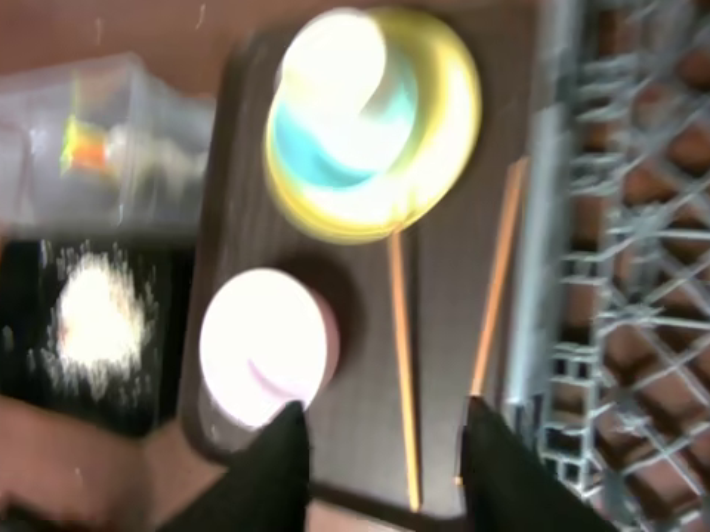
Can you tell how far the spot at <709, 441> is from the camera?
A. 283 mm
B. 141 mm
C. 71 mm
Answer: A
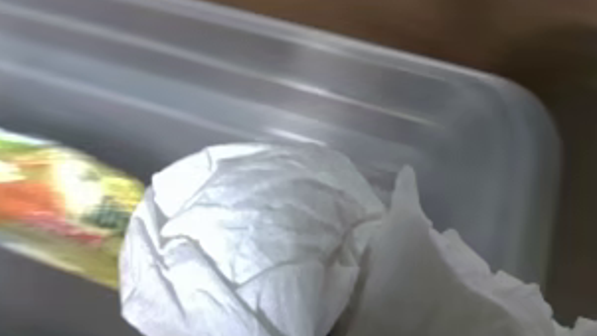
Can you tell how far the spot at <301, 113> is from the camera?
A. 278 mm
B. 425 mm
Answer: A
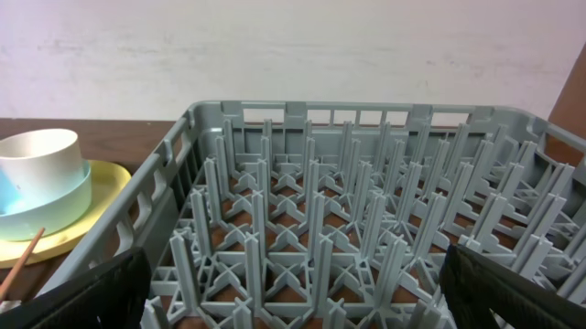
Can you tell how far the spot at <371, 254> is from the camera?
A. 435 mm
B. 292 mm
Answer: B
